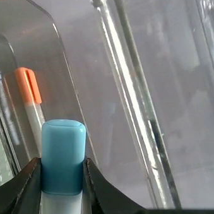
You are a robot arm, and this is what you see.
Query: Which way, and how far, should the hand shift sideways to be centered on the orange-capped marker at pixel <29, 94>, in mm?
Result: left: 45
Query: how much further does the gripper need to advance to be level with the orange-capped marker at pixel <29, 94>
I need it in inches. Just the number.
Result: 5.4
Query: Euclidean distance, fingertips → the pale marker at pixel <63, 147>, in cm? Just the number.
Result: 2.2
